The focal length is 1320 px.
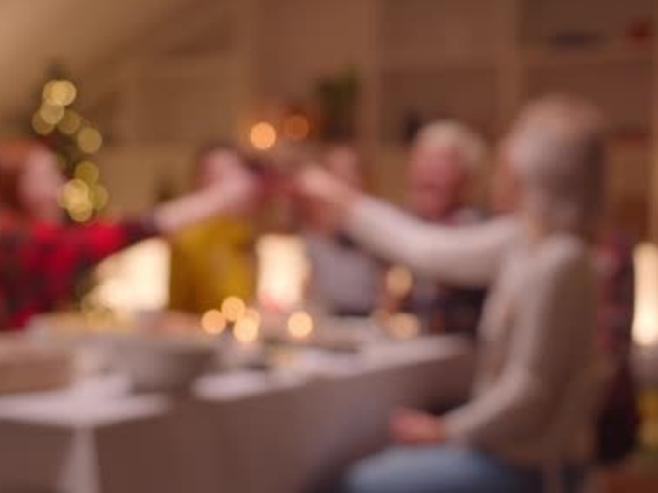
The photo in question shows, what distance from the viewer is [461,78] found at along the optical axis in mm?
5665

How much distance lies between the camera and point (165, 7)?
588 centimetres

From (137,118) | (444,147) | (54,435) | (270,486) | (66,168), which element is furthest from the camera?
(137,118)

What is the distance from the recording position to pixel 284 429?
8.01 ft

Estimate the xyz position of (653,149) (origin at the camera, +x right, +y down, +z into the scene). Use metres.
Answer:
(1.19, -0.36, 4.91)

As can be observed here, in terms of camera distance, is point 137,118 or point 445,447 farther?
point 137,118

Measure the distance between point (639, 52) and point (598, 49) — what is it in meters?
0.17

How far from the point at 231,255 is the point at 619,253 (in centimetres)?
133

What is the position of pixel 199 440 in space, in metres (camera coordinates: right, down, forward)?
(-0.21, 0.32, 2.16)

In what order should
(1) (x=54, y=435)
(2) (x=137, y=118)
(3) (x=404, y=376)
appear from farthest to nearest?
(2) (x=137, y=118) > (3) (x=404, y=376) > (1) (x=54, y=435)

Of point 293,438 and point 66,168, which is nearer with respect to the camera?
point 293,438

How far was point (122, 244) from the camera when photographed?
127 inches

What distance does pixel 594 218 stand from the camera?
2809 mm

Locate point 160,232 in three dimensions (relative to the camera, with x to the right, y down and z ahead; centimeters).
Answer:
(-43, -4, 338)

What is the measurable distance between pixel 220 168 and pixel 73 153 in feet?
1.92

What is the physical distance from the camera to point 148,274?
6.16m

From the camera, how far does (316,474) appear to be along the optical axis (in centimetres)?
261

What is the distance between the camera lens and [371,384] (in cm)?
274

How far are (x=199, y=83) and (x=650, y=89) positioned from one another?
210 centimetres

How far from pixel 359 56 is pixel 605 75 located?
1.07 m

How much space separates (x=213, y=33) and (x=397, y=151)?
115cm

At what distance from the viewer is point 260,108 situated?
5783 mm

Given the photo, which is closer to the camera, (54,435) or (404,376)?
(54,435)
